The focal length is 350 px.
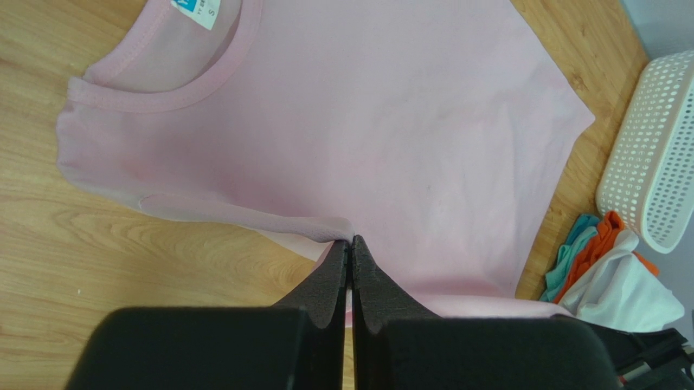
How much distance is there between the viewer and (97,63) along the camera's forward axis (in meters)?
0.223

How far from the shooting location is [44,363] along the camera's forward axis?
24.3cm

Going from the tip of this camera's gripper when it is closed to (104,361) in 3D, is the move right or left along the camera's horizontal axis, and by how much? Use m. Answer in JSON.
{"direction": "left", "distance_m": 0.021}

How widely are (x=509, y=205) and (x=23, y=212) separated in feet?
1.686

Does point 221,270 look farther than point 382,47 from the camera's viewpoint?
No

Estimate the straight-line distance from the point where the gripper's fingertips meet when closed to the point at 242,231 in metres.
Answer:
0.177

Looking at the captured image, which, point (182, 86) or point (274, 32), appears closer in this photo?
point (182, 86)

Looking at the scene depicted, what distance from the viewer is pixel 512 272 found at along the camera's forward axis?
0.540 meters

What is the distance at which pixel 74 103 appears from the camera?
8.68 inches

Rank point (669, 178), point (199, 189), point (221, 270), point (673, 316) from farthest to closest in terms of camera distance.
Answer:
point (669, 178) → point (673, 316) → point (221, 270) → point (199, 189)

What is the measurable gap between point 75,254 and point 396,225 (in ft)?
0.934

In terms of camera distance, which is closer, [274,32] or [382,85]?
[274,32]

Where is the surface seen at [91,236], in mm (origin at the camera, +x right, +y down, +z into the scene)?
(-181, 26, 242)

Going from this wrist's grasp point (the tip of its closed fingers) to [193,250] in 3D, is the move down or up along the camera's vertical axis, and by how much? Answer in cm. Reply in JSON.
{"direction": "down", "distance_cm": 2.3}

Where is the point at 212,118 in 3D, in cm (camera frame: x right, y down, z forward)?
(-10.7, -6.1, 26.8)

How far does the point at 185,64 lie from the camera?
25.1 centimetres

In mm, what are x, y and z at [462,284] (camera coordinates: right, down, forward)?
(151, 117, 478)

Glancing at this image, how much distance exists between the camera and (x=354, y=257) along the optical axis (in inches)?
4.58

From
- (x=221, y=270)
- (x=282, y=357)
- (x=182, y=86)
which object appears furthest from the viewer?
(x=221, y=270)

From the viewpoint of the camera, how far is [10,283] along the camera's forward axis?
0.735 ft

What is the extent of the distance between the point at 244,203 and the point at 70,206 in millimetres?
116

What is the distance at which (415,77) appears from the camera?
365 millimetres

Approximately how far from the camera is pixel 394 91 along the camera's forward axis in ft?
1.163

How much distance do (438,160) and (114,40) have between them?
12.51 inches

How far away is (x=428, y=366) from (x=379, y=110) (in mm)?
336

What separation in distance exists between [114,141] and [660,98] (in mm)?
772

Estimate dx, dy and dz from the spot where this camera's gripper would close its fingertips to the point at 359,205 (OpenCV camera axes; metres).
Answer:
(0.009, -0.012, 0.210)
